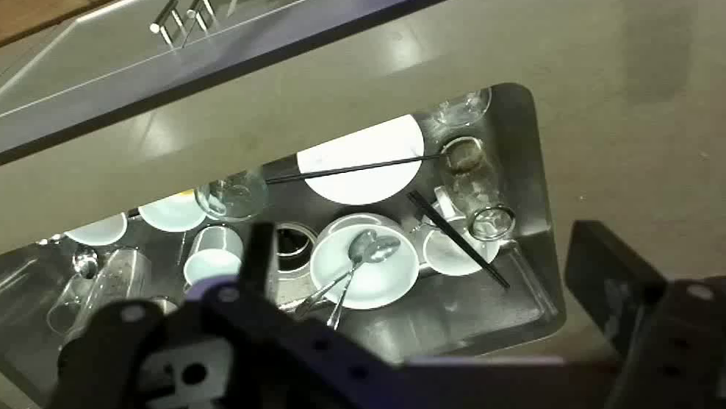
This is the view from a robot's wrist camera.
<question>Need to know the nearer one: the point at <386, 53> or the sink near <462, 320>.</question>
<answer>the point at <386, 53></answer>
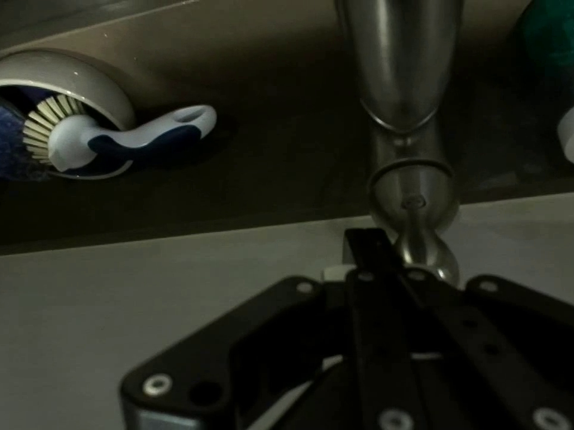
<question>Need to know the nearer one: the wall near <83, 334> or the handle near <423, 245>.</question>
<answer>the handle</answer>
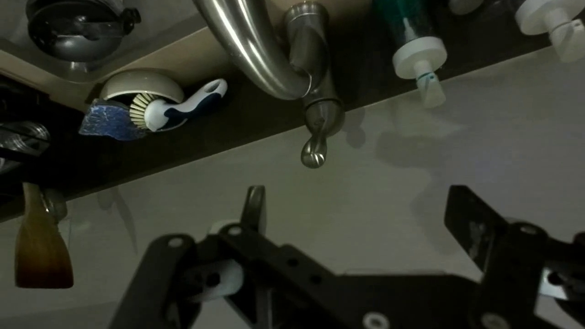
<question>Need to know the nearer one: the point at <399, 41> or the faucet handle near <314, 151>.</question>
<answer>the faucet handle near <314, 151></answer>
